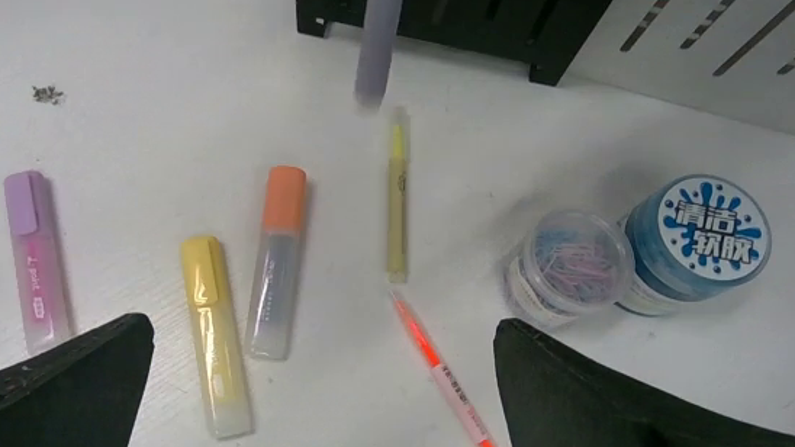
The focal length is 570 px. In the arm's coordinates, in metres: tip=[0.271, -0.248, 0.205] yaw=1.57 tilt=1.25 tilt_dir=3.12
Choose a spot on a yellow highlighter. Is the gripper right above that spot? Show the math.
Yellow highlighter: pixel (225, 399)
Going straight down, the gripper lands at: (309, 409)
Offset right in the picture: about -0.046 m
Offset up in the picture: about 0.003 m
Picture right, in the arm's axes = (cos(yaw), sin(yaw)) = (cos(1.57), sin(1.57)) = (0.001, 1.000)
Picture up, in the arm's axes = (-sin(yaw), cos(yaw)) = (-1.000, 0.001)
Move = offset right * picture right + offset up * picture up = -0.046 * (0.001, 1.000) + 0.003 * (-1.000, 0.001) = (-0.003, -0.046) m
Target = tip + move = (0.271, -0.248) + (-0.003, -0.046) = (0.268, -0.294) m
Distance to move = sqrt((-0.003)^2 + (-0.046)^2) = 0.046 m
Lined up (within 0.02 m)? 0.046 >= 0.02, so no
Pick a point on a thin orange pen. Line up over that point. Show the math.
Thin orange pen: pixel (451, 391)
Going straight down, the gripper lands at: (309, 409)
Offset right in the picture: about 0.083 m
Offset up in the picture: about 0.011 m
Picture right, in the arm's axes = (cos(yaw), sin(yaw)) = (cos(1.57), sin(1.57)) = (0.001, 1.000)
Picture up, in the arm's axes = (-sin(yaw), cos(yaw)) = (-1.000, 0.001)
Move = offset right * picture right + offset up * picture up = 0.083 * (0.001, 1.000) + 0.011 * (-1.000, 0.001) = (-0.011, 0.083) m
Target = tip + move = (0.271, -0.248) + (-0.011, 0.083) = (0.260, -0.165) m
Distance to move = sqrt((-0.011)^2 + 0.083^2) = 0.084 m
Already lined up (within 0.02 m)? 0.084 >= 0.02, so no
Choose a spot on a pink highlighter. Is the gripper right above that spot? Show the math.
Pink highlighter: pixel (45, 318)
Going straight down, the gripper lands at: (309, 409)
Offset right in the picture: about -0.151 m
Offset up in the picture: about 0.046 m
Picture right, in the arm's axes = (cos(yaw), sin(yaw)) = (cos(1.57), sin(1.57)) = (0.001, 1.000)
Picture up, in the arm's axes = (-sin(yaw), cos(yaw)) = (-1.000, 0.001)
Move = offset right * picture right + offset up * picture up = -0.151 * (0.001, 1.000) + 0.046 * (-1.000, 0.001) = (-0.046, -0.151) m
Target = tip + move = (0.271, -0.248) + (-0.046, -0.151) = (0.225, -0.399) m
Distance to move = sqrt((-0.046)^2 + (-0.151)^2) = 0.158 m
Lined up (within 0.02 m)? 0.158 >= 0.02, so no
